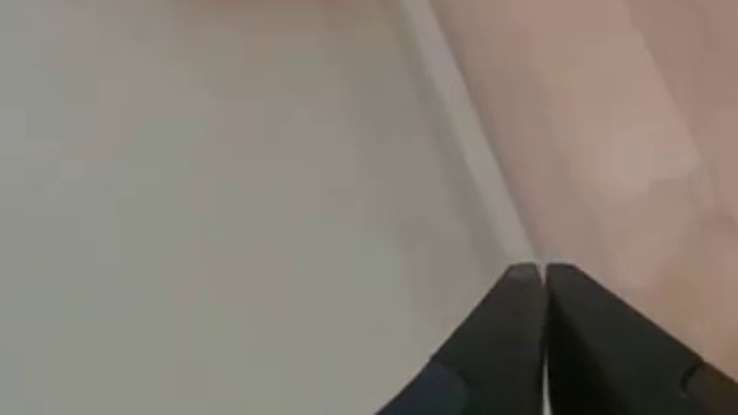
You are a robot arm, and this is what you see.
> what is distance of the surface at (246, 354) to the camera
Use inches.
11.3 inches.
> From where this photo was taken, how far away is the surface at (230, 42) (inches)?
12.4 inches.
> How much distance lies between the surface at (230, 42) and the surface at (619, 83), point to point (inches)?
6.3 inches.
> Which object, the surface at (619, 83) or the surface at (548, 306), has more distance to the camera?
The surface at (619, 83).
